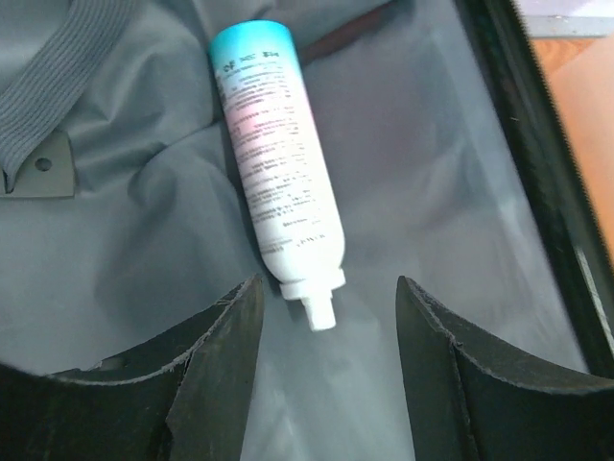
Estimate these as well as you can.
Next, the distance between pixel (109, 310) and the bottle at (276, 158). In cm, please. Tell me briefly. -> approx 11 cm
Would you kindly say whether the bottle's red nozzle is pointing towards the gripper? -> The nozzle is white, not red.
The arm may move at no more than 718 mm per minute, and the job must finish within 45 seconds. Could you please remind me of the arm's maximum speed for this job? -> The arm's maximum speed is 718 mm per minute.
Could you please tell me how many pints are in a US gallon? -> Eight pints
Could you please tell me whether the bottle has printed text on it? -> Yes, the bottle has printed text on it.
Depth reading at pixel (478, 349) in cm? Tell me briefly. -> 8 cm, roughly.
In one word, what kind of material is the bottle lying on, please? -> Fabric
